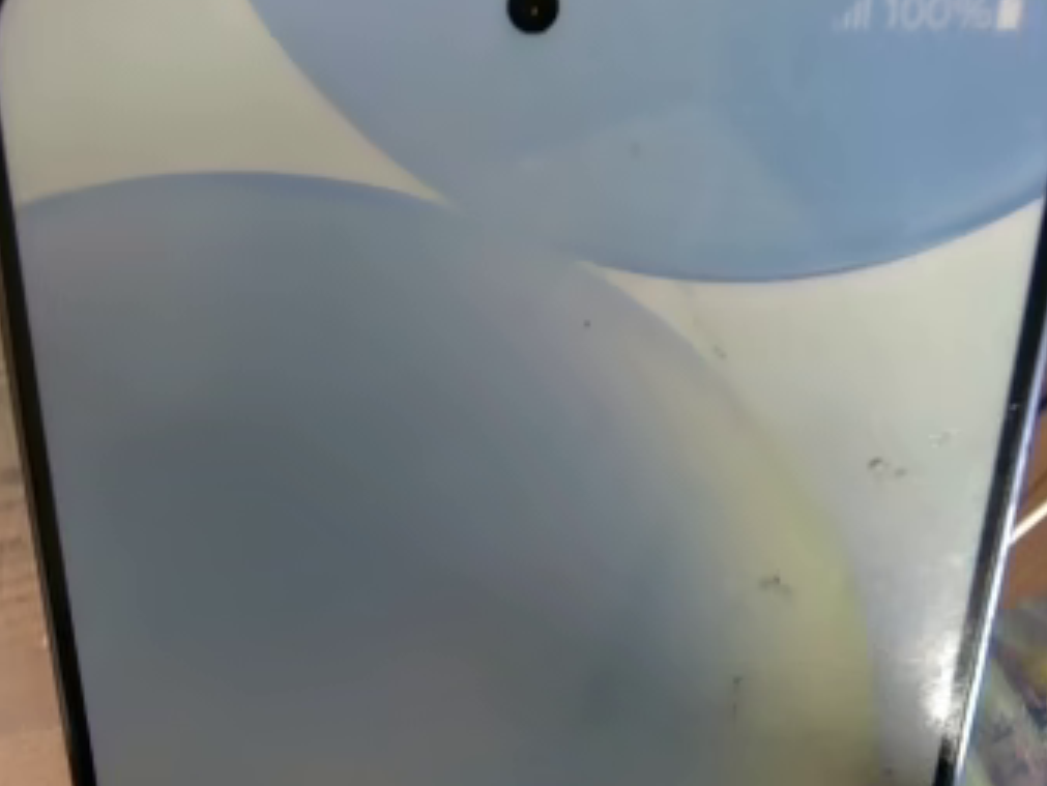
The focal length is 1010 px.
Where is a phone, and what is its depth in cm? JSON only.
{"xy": [526, 262], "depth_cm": 7.1}
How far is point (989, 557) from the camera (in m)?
0.079
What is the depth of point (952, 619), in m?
0.080
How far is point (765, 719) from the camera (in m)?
0.084
